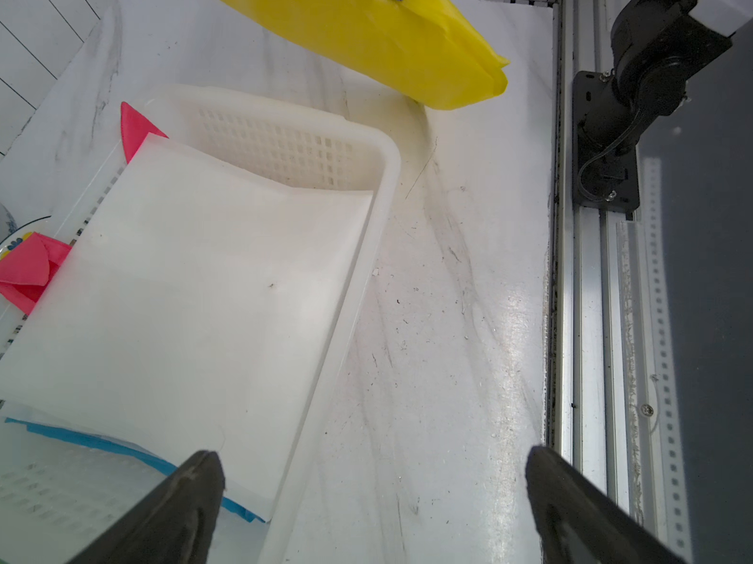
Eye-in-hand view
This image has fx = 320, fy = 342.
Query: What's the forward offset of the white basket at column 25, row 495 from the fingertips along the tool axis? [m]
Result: Around 0.07 m to go.
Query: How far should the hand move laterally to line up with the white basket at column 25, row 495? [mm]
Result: Roughly 221 mm left for the white basket at column 25, row 495.
